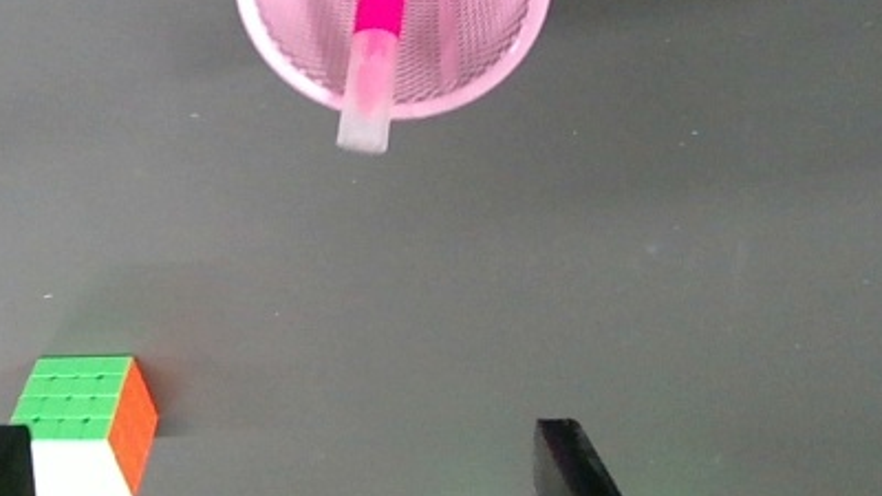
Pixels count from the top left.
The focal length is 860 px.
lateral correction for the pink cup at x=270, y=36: left
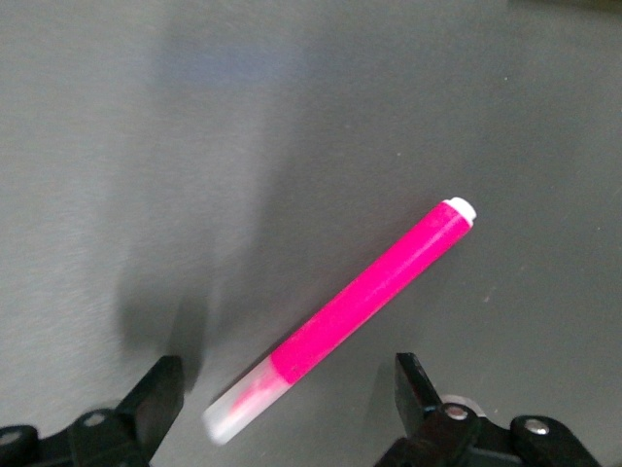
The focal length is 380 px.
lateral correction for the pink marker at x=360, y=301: right
